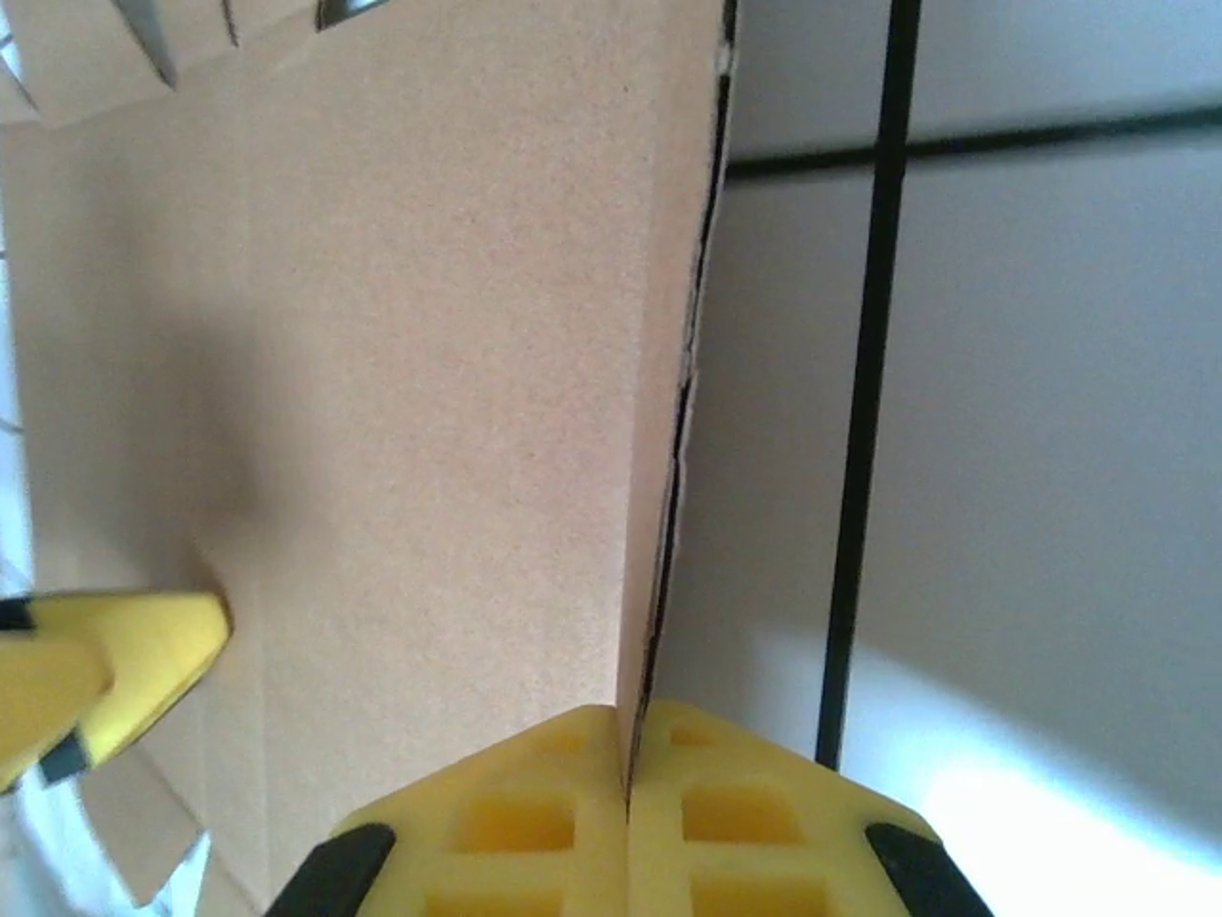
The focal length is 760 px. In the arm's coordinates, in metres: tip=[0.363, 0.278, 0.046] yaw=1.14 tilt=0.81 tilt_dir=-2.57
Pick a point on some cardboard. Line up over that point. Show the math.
Cardboard: pixel (354, 297)
Going straight down, the gripper lands at: (767, 673)
Error right in the picture ≈ -0.109 m
Error up in the picture ≈ 0.071 m
Picture right, in the arm's axes = (cos(yaw), sin(yaw)) = (cos(1.14), sin(1.14)) = (0.418, 0.909)
Picture up, in the arm's axes = (-sin(yaw), cos(yaw)) = (-0.909, 0.418)
Move = error right * picture right + error up * picture up = -0.109 * (0.418, 0.909) + 0.071 * (-0.909, 0.418) = (-0.110, -0.069) m
Goal = tip + move = (0.363, 0.278) + (-0.110, -0.069) = (0.253, 0.209) m
Length of the move = sqrt((-0.110)^2 + (-0.069)^2) = 0.130 m
Lined up before the move (within 0.02 m)? 0.130 >= 0.02, so no
